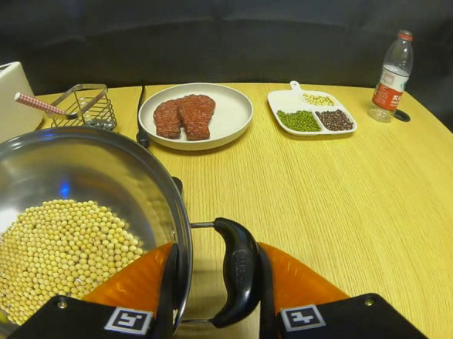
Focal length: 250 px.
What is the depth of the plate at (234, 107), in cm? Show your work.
Real size ≈ 20.9 cm
Opposite edges: (138, 117), (251, 117)
Size in pixels = 251 - 138 = 113 px
Depth = focal length * real size / size in pixels = 250 * 20.9 / 113 = 46.2 cm
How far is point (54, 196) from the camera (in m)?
0.226
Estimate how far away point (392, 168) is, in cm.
34.3
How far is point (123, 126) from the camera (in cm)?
44.5
